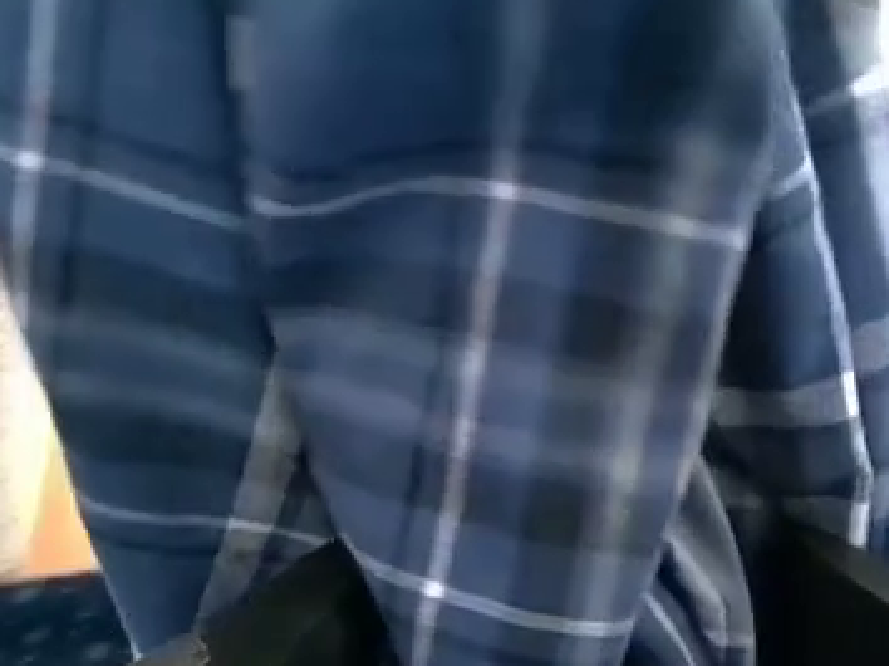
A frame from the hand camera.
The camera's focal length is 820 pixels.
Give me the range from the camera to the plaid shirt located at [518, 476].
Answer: Maybe 0.080 meters.
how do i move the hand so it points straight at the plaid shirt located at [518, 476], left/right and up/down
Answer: Needs 0.009 meters to the left and 0.023 meters up to point at the plaid shirt located at [518, 476].
